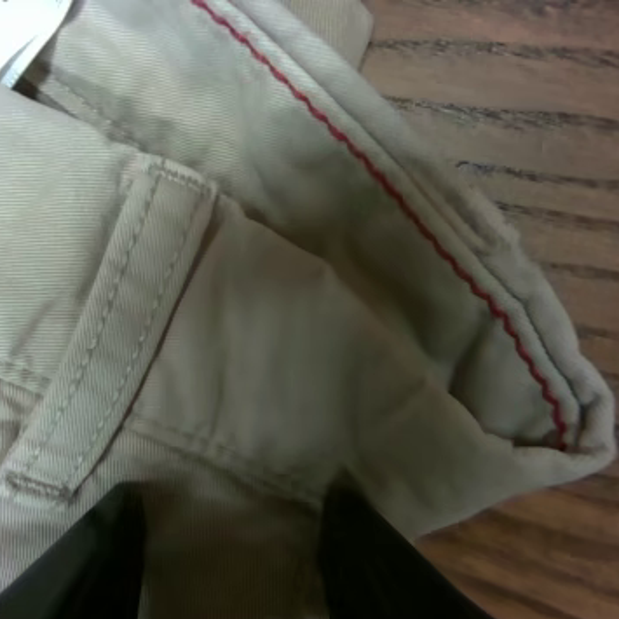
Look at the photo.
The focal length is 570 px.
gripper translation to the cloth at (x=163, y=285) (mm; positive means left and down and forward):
(11, -35, 18)
